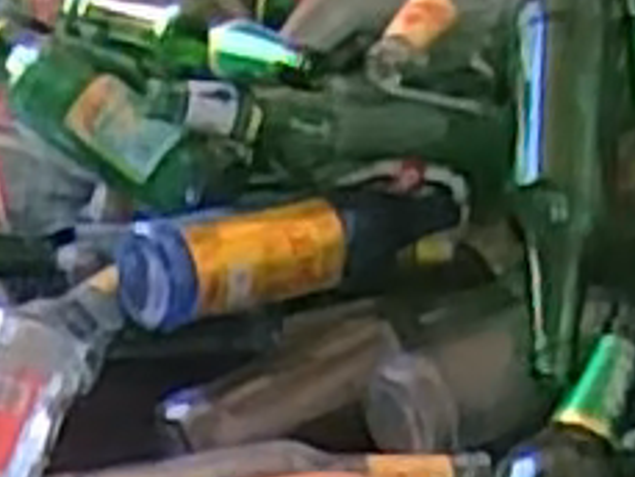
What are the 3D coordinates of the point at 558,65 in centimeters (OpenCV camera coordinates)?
(15.7, -11.4, 115.9)

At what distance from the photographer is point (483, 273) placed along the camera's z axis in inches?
46.45

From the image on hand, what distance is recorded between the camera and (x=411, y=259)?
121.0 centimetres

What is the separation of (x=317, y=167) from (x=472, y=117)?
0.342 feet

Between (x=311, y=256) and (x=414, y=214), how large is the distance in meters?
0.082

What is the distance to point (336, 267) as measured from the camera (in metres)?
1.114

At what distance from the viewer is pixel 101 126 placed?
3.644 feet

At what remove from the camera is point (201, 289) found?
3.451 ft

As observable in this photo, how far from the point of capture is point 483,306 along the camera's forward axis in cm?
112.6

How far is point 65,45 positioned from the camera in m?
1.181

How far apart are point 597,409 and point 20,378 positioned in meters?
0.328

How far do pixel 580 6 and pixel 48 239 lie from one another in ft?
1.264

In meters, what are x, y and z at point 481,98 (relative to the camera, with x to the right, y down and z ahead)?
(0.110, -0.095, 1.193)

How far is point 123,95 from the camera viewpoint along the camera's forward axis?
1101 mm

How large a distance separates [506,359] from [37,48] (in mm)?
387

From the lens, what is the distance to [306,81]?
103.2 centimetres

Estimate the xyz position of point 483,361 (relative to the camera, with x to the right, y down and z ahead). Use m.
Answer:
(0.100, 0.075, 1.055)
